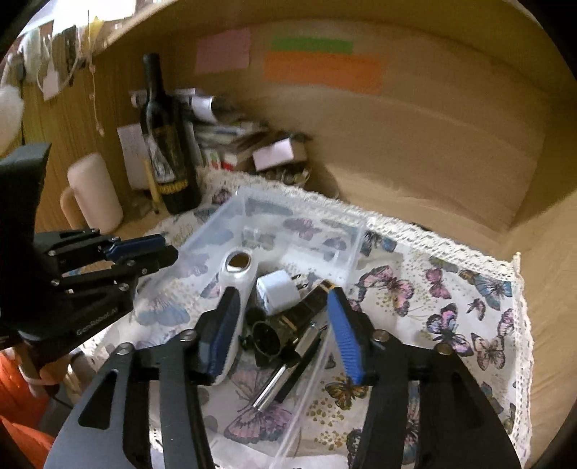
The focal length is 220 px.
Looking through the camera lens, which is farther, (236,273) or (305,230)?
(305,230)

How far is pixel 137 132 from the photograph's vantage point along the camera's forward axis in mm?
332

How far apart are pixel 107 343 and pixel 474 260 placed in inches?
20.63

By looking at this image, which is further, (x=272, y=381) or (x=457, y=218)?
(x=457, y=218)

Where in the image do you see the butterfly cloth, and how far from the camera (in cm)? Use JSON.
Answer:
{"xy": [450, 299], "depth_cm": 23.1}

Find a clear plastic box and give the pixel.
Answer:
(346, 234)

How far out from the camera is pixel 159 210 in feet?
1.283

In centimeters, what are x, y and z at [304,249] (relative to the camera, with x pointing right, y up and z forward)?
(2.9, -1.3, 30.0)

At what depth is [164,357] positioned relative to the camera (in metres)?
0.065

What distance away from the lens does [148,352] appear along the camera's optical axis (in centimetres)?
6.8

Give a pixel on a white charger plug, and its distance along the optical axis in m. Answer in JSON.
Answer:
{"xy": [279, 290], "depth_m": 0.202}

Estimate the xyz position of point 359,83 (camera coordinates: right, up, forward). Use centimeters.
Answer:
(11.9, 24.4, 27.1)

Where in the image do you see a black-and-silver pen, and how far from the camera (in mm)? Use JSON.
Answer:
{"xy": [288, 368], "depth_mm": 176}

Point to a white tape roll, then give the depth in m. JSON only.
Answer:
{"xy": [238, 267], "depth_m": 0.231}

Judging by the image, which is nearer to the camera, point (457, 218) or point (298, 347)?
point (298, 347)

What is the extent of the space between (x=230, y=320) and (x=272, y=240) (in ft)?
0.719

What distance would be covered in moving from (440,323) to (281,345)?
19.8 centimetres

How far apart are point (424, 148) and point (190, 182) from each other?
39.8cm

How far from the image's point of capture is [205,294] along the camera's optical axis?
0.246 m

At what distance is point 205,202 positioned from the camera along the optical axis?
1.293 feet

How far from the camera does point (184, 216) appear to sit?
1.164 ft

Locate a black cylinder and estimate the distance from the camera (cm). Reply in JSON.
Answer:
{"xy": [268, 337], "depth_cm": 18.0}

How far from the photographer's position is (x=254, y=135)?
1.150 feet
